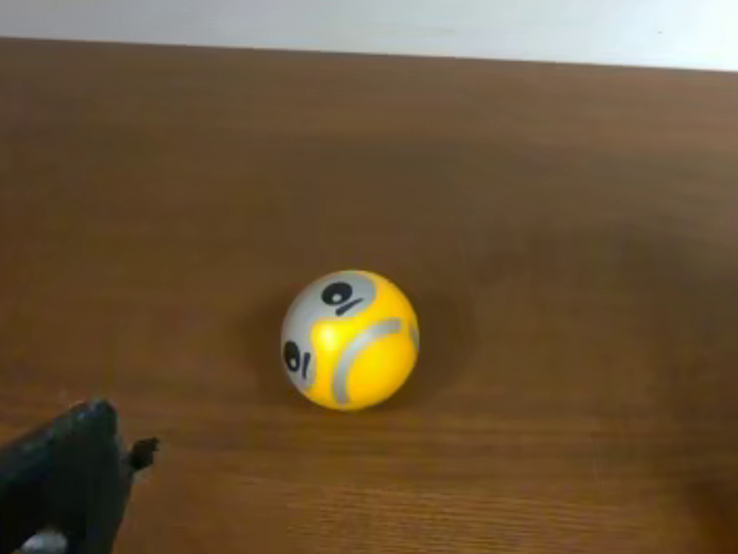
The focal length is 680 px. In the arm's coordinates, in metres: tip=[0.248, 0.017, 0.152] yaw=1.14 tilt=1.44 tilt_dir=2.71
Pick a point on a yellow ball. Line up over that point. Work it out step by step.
Yellow ball: at (351, 326)
Going straight down, the gripper lands: below the image
Error right in the image ≈ -0.040 m
Error up in the image ≈ 0.138 m
Image right, in the arm's axes = (cos(yaw), sin(yaw)) = (cos(1.14), sin(1.14)) = (0.418, 0.909)
Image up, in the arm's axes = (-sin(yaw), cos(yaw)) = (-0.909, 0.418)
Move = error right * image right + error up * image up = -0.040 * (0.418, 0.909) + 0.138 * (-0.909, 0.418) = (-0.142, 0.021) m
New position = tip + move = (0.248, 0.017) + (-0.142, 0.021) = (0.106, 0.038) m
Length of the move = sqrt((-0.142)^2 + 0.021^2) = 0.144 m
Lined up already (within 0.02 m)? 0.144 >= 0.02, so no
